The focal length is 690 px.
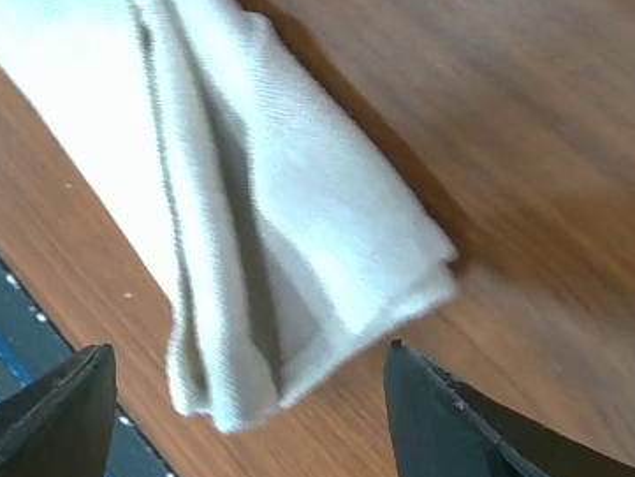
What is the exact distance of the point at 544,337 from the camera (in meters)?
0.172

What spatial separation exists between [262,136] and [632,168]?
83 millimetres

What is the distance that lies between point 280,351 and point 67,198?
13.5 cm

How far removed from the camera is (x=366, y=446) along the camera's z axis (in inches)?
8.98

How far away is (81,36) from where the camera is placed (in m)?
0.201

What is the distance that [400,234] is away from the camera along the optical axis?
0.169m

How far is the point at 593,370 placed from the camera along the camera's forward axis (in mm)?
168

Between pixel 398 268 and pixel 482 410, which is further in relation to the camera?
pixel 398 268

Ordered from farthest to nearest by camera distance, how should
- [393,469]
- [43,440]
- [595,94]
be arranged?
1. [393,469]
2. [595,94]
3. [43,440]

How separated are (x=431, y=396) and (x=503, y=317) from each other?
70 millimetres

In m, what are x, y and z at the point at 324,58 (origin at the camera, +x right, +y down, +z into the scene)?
(0.001, -0.044, 0.175)

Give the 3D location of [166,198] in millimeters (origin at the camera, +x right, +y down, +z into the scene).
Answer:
(-41, -11, 185)

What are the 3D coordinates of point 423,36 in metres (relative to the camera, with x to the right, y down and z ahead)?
(0.023, -0.045, 0.159)

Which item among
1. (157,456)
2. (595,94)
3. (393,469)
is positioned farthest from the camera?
(157,456)

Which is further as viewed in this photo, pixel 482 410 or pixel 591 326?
pixel 591 326

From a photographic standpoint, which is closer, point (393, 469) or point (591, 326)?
point (591, 326)

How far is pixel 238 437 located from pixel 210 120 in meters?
0.141

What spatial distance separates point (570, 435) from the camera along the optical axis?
179 millimetres

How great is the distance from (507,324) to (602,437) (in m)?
0.036

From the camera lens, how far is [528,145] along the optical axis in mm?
155

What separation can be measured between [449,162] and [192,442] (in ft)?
0.614

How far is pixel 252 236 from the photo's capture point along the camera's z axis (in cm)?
18.4

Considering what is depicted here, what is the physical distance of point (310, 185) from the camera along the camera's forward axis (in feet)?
0.567
